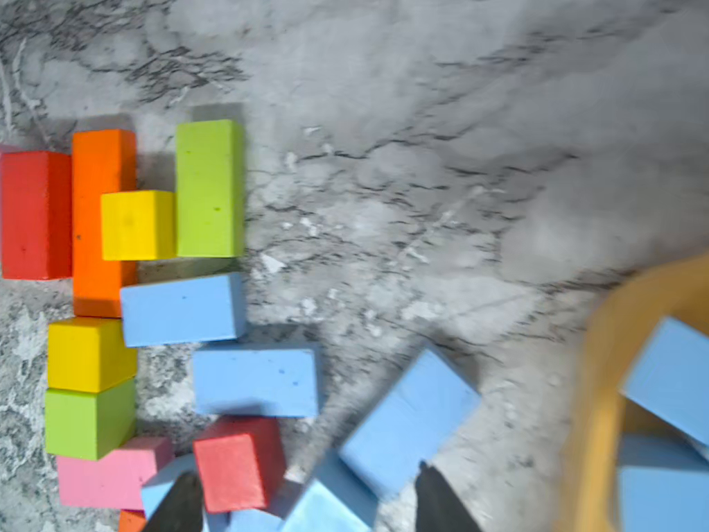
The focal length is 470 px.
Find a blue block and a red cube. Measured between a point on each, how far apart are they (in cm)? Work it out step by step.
Blue block: pixel (430, 402), depth ≈ 19.3 cm
Red cube: pixel (236, 449), depth ≈ 20.2 cm
Offset in the image plane ≈ 8.5 cm
Depth offset = 20.2 − 19.3 = 0.9 cm
Total distance = √(offset in the image plane² + depth offset²) = √(8.5² + 0.9²) = 8.5 cm
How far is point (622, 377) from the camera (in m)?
0.13
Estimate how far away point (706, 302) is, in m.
0.17
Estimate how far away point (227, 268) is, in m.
0.23
